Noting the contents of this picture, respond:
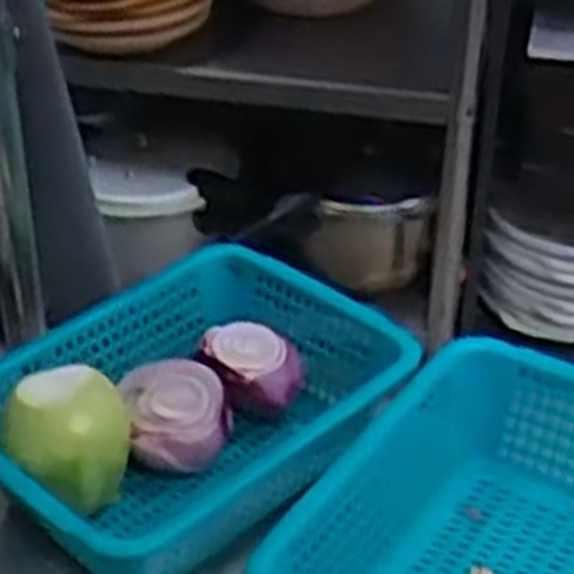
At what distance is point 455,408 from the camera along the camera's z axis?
33.56 inches

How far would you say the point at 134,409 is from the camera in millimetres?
886

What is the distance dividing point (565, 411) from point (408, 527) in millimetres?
137

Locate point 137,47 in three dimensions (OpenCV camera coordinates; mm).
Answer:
(-266, -424, 2155)

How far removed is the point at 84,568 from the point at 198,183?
142.0cm

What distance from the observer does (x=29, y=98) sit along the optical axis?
2.906ft

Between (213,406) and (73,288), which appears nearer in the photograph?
(213,406)

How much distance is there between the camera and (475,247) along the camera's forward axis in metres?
2.256

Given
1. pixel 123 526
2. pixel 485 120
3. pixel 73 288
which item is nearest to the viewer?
pixel 123 526

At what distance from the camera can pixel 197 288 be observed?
97.3 cm

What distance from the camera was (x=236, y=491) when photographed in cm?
79.9

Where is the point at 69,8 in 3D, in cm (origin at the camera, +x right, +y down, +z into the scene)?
(-37.0, -47.4, 206.0)

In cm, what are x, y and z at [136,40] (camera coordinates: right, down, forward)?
(-26.8, -43.7, 215.0)

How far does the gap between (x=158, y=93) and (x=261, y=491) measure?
4.764 ft

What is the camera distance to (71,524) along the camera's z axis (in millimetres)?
731

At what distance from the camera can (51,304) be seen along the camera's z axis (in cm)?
98.0

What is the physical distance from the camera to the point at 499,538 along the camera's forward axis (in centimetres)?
86.4

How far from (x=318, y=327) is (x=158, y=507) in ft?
0.650

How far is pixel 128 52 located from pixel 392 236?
0.568 meters

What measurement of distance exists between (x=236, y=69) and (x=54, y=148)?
47.10 inches

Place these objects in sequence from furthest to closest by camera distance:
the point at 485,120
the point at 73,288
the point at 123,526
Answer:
1. the point at 485,120
2. the point at 73,288
3. the point at 123,526

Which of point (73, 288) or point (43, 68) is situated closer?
point (43, 68)

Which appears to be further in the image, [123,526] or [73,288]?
[73,288]
